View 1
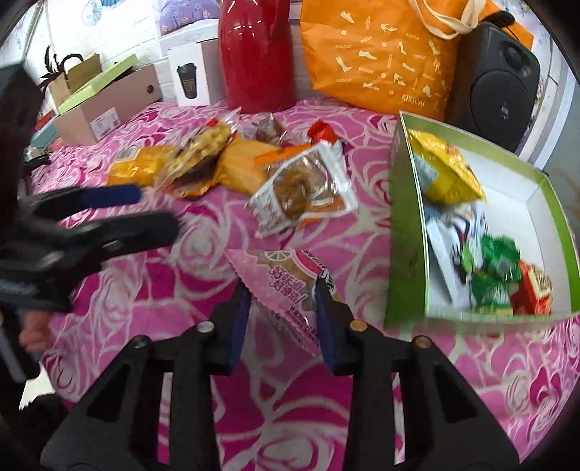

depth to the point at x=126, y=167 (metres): 0.23
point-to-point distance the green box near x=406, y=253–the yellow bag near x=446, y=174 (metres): 0.08
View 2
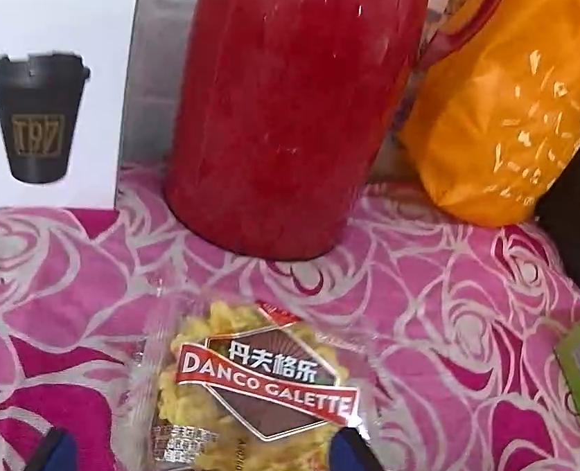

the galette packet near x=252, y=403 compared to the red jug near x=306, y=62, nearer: galette packet
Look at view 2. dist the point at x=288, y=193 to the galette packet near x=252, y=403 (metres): 0.14
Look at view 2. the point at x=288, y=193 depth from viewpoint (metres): 0.26
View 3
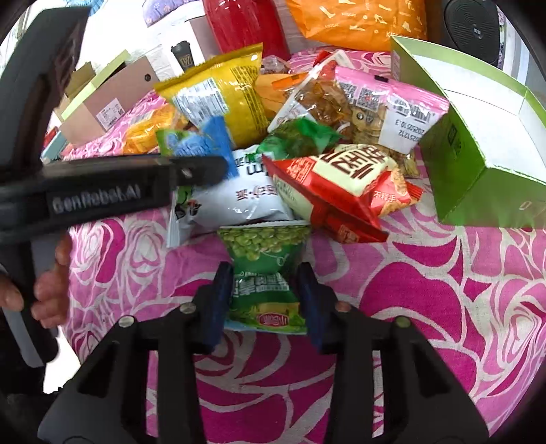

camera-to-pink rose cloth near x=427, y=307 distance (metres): 0.09
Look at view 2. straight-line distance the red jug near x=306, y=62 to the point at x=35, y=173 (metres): 0.17
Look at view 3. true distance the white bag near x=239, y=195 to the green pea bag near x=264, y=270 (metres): 0.05
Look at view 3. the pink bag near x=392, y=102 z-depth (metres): 0.10
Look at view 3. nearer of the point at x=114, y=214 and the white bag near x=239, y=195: point at x=114, y=214
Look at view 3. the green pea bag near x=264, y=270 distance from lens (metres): 0.11
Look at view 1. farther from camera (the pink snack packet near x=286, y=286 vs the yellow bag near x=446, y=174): yellow bag
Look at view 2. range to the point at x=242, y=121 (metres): 0.23
